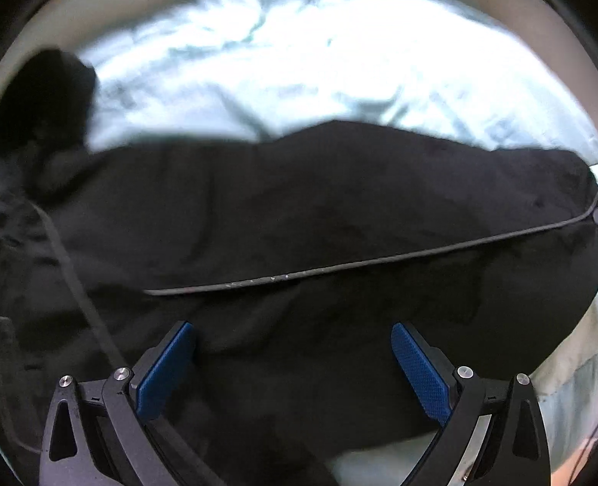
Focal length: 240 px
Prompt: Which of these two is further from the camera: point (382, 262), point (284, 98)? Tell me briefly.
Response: Comparing point (284, 98) and point (382, 262), the more distant object is point (284, 98).

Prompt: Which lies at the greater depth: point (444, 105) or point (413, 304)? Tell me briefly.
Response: Ranking point (444, 105) and point (413, 304) by depth, the farther comes out as point (444, 105).

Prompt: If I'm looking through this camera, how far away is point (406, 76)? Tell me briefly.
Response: Point (406, 76) has a depth from the camera of 0.21 m.

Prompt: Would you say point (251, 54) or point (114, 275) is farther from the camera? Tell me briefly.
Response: Of point (251, 54) and point (114, 275), the camera is farther from point (251, 54).

